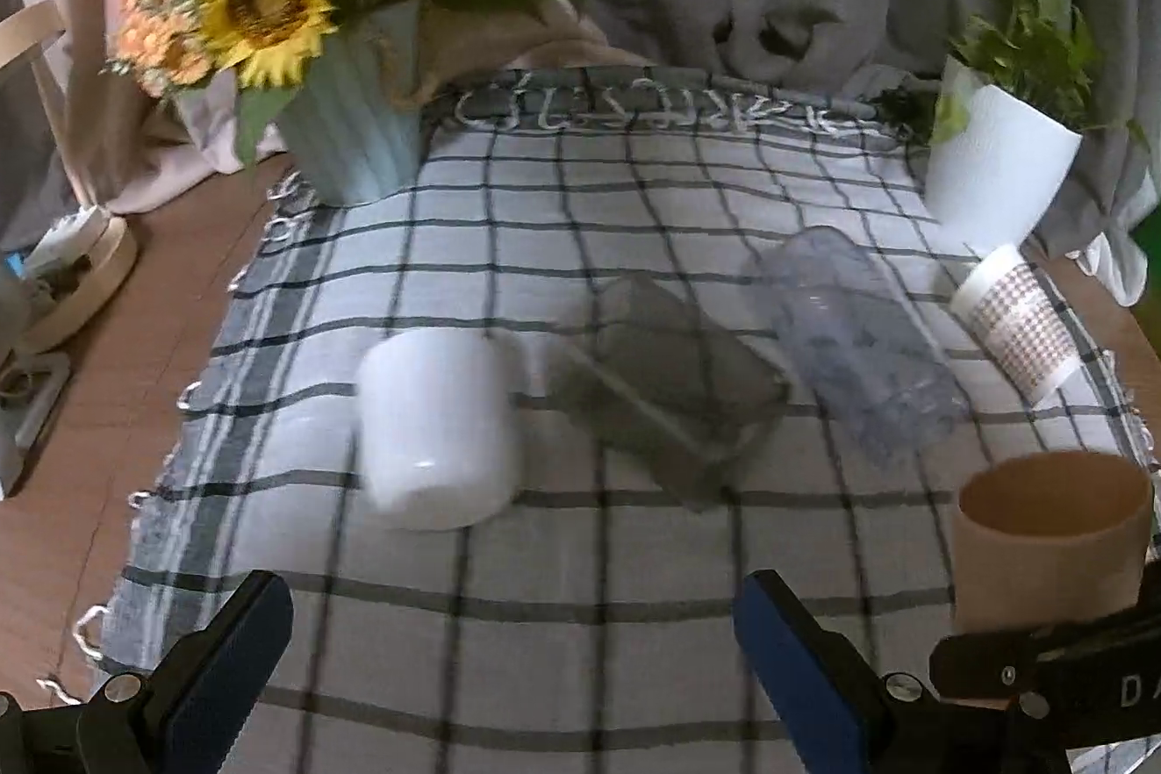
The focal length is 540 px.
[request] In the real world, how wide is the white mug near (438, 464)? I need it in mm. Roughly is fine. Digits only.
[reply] 61
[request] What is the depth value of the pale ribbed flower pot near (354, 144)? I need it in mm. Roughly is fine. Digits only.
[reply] 353
